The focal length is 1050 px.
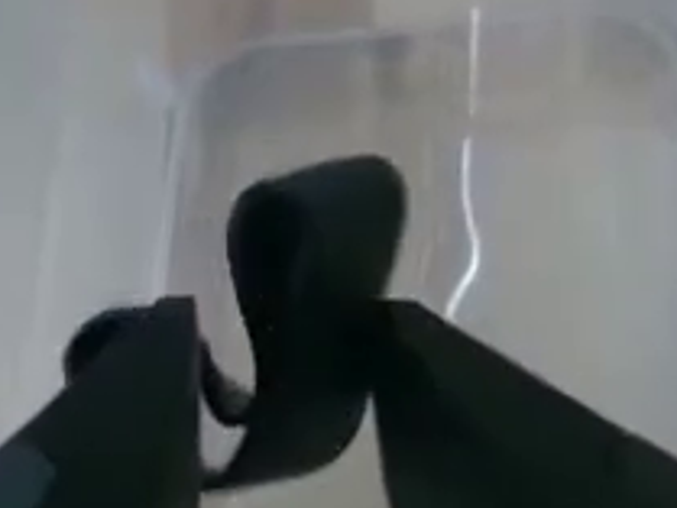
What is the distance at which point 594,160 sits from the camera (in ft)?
0.758

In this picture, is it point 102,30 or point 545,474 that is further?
point 102,30

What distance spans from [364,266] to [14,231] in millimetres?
178

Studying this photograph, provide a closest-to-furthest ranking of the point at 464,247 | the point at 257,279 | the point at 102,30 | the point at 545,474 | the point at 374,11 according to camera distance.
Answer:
1. the point at 545,474
2. the point at 257,279
3. the point at 464,247
4. the point at 374,11
5. the point at 102,30

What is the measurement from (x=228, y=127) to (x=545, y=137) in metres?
0.077

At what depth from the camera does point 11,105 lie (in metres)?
0.284

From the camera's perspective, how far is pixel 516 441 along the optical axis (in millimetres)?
77

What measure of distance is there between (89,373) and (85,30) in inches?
8.54

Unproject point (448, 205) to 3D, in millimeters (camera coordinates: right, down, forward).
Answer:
(23, -11, 237)

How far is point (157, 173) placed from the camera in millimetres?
262

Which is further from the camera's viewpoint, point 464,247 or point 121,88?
point 121,88

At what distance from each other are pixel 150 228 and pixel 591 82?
108 millimetres

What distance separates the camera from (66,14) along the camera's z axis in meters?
0.288

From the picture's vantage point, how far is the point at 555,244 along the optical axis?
22.8cm

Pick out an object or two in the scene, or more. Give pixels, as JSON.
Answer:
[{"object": "black rubber band", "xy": [309, 270]}]

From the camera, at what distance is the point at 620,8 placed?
0.240 metres

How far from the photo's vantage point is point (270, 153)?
0.254 m

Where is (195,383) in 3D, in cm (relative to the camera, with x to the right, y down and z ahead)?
(-1.2, 1.1, 8.8)
